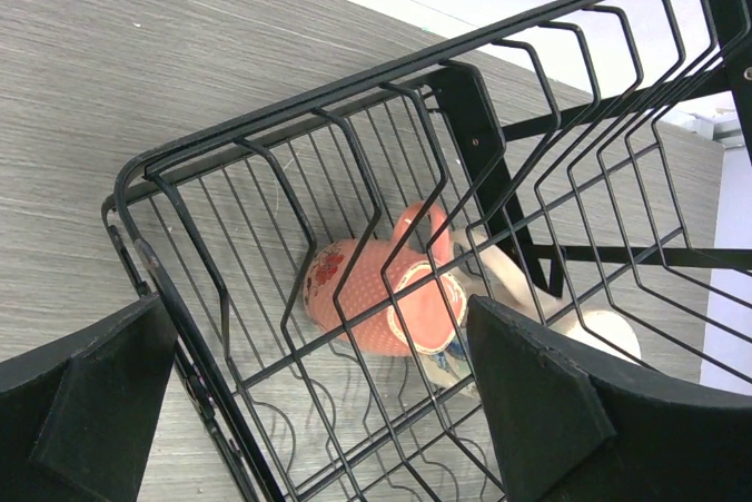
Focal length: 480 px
How far would the fingers have to move in a straight line to touch the pink mug? Don't use digits.
Answer:
One hundred sixty millimetres.
